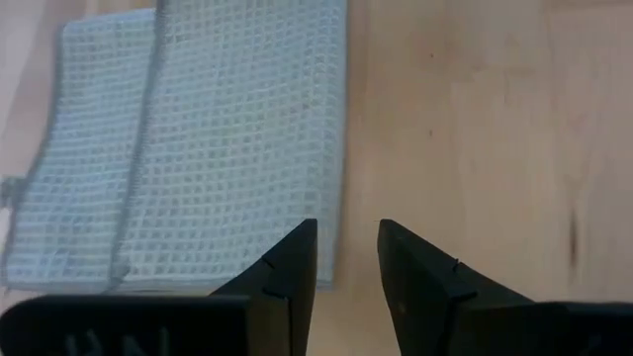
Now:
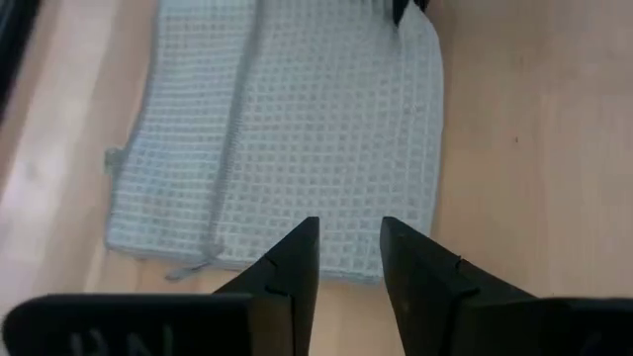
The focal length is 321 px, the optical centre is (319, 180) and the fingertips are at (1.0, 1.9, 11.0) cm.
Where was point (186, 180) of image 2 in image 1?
[93, 203]
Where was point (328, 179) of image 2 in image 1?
[235, 183]
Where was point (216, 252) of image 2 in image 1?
[122, 274]
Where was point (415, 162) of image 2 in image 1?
[314, 155]
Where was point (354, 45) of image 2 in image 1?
[254, 48]
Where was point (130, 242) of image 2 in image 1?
[32, 277]
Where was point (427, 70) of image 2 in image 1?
[324, 65]
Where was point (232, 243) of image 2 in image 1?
[138, 262]
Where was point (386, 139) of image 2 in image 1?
[287, 136]
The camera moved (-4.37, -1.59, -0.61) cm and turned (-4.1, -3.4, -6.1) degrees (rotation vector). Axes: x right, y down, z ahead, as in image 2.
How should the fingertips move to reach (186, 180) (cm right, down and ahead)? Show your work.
In image 1: (93, 203)
Lens distortion: small
Corrected for the turn = (93, 203) rotated by (4.1, 3.4, 6.1) degrees = (120, 157)
Parallax in x = 120 - 186 = -66 px
Pixels from centre = 120 - 319 = -199 px
Depth = (focal length * move right - pixels from centre * move ahead) / parallax = (321 * (-4.37) - (-199) * (-0.61)) / (-66) = (-1402.77 - 121.39) / (-66) = -1524.16 / (-66) = 23.1 cm
Right of the camera = (x - centre x) * depth / focal length = (186 - 319) * 23.1 / 321 = -9.6 cm
Down from the camera = (y - centre y) * depth / focal length = (180 - 180) * 23.1 / 321 = 0.0 cm
Offset = (right, down, depth) - fingertips = (-9.6, 0.0, 23.1) - (1.0, 1.9, 11.0) = (-10.6, -1.9, 12.1) cm
Is that point where the fingertips would close? no
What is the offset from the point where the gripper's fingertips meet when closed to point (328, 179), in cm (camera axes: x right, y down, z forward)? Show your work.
In image 1: (235, 183)
Lens distortion: small
Corrected for the turn = (235, 183) rotated by (4.1, 3.4, 6.1) degrees = (256, 152)
Parallax in x = 256 - 328 = -72 px
Pixels from centre = 256 - 319 = -63 px
Depth = (focal length * move right - pixels from centre * move ahead) / parallax = (321 * (-4.37) - (-63) * (-0.61)) / (-72) = (-1402.77 - 38.43) / (-72) = -1441.2 / (-72) = 20.0 cm
Right of the camera = (x - centre x) * depth / focal length = (328 - 319) * 20.0 / 321 = 0.6 cm
Down from the camera = (y - centre y) * depth / focal length = (179 - 180) * 20.0 / 321 = -0.1 cm
Offset = (right, down, depth) - fingertips = (0.6, -0.1, 20.0) - (1.0, 1.9, 11.0) = (-0.4, -2.0, 9.0) cm
Is that point where the fingertips would close? no
